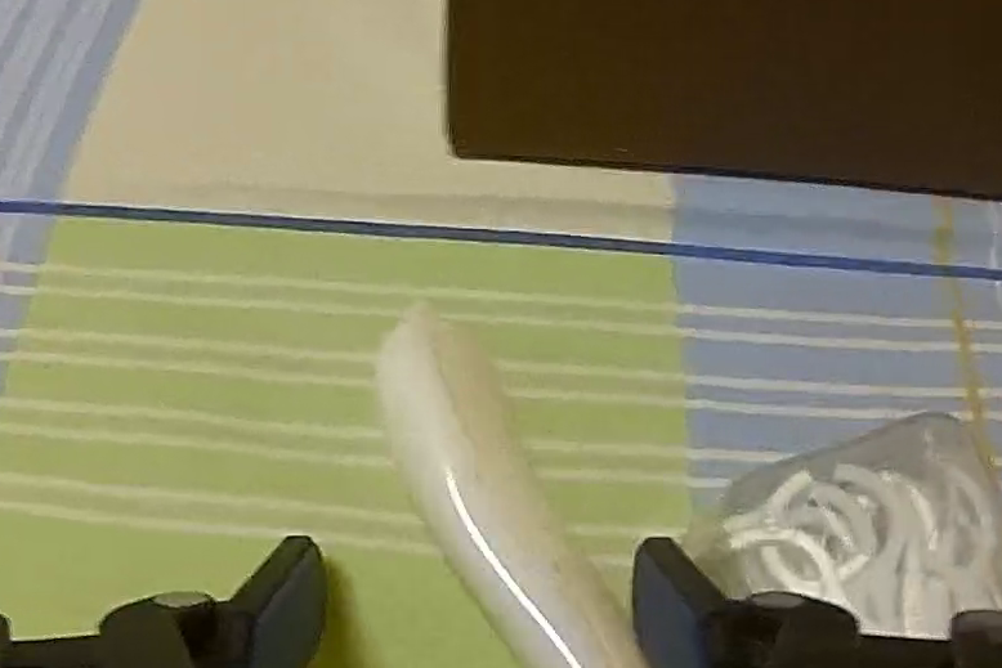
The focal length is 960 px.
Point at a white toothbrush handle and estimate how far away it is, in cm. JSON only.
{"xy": [499, 523], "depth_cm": 15.5}
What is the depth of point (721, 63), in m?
0.187
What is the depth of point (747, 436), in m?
0.187
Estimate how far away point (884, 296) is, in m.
0.206
